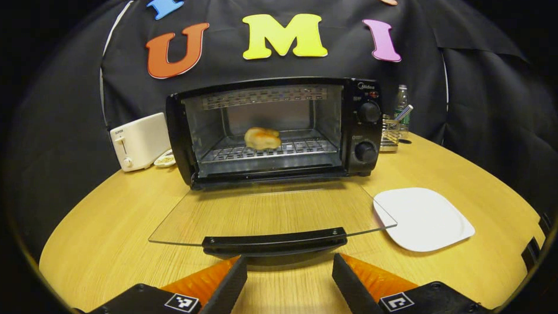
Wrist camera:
From where the camera stands, is the point at (180,217) or the point at (301,160) closer?
Answer:
point at (180,217)
So how far is the point at (212,240) from the point at (231,282)? In metres, please. Leave out the unit.
Answer:
0.061
Roughly how far is the rack @ (271,151) from the point at (380,264) in the actual scene? In metres, please. Leave out the unit.
Answer:
0.251
Where in the image do you see the door handle, and how far from the camera (in metres)?
Answer:
(275,240), 0.143 metres
